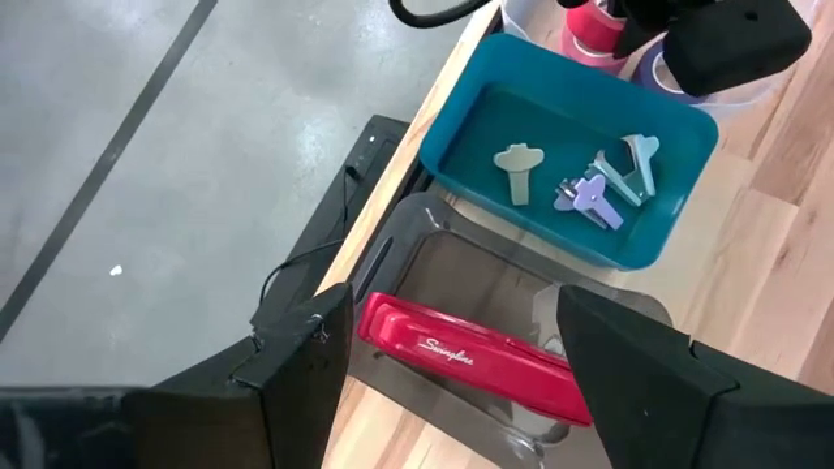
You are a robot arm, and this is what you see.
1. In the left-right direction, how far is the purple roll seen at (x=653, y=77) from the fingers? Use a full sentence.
Lining my fingers up with the purple roll seen at (x=653, y=77) takes a sideways move of 18.0 cm right.
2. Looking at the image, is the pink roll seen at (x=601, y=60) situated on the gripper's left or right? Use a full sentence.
Relative to the end effector, the pink roll seen at (x=601, y=60) falls on the right.
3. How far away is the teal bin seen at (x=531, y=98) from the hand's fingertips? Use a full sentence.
The distance from the fingertips to the teal bin seen at (x=531, y=98) is 31.7 cm.
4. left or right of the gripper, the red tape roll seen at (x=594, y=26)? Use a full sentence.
With the gripper as reference, the red tape roll seen at (x=594, y=26) sits to the right.
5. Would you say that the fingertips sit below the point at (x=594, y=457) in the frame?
No.
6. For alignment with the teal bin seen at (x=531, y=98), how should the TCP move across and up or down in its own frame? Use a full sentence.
The sideways and vertical offset from the gripper's axis to the teal bin seen at (x=531, y=98) is 8.8 cm right and 4.5 cm up.
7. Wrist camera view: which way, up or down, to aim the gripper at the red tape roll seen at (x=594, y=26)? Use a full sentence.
To line up on the red tape roll seen at (x=594, y=26), the camera view shows the gripper should go up.
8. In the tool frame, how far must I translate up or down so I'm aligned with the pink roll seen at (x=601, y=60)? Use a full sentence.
In gripper coordinates, the vertical correction needed to align with the pink roll seen at (x=601, y=60) is 7.5 cm up.
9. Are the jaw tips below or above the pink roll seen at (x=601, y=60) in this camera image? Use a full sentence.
In the camera image, the jaw tips are below the pink roll seen at (x=601, y=60).
